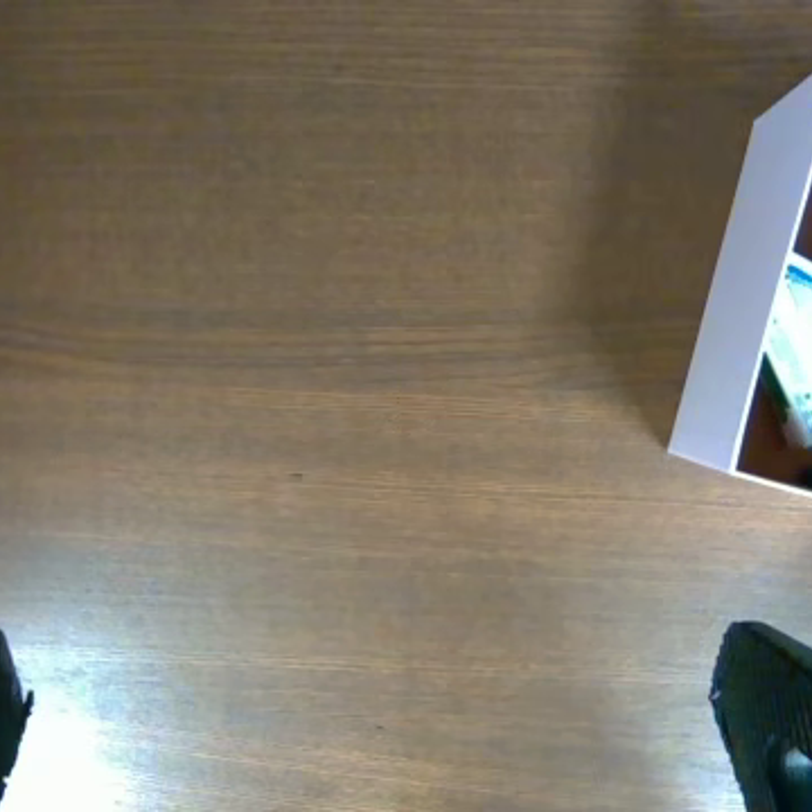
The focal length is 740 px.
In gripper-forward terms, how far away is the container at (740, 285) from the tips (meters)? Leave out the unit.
0.280
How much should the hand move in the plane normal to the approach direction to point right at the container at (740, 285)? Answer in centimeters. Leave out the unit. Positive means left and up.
(-17.9, -3.2)
